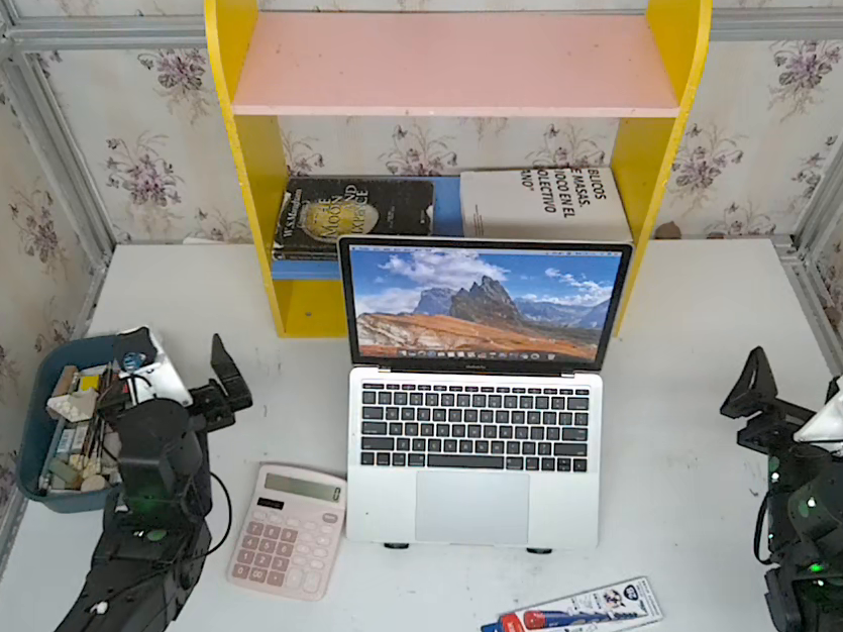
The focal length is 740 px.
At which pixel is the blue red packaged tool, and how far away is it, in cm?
(595, 613), 83.6 cm
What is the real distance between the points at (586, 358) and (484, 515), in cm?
22.5
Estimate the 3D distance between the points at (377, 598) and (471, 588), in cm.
11.2
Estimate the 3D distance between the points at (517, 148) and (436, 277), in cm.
46.0
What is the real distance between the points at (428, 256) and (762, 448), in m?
0.40
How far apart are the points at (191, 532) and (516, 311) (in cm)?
39.9
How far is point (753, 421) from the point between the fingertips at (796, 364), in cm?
9.6
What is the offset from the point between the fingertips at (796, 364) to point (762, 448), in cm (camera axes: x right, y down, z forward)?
-5.0, 8.3, -3.3
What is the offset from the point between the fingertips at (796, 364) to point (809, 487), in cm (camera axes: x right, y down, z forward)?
-6.5, 9.4, -15.4
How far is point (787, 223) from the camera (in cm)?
126.6
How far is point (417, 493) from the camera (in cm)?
88.8
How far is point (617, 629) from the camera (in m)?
0.83
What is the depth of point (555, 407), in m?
0.89
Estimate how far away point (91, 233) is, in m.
1.21
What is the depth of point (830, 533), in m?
0.61
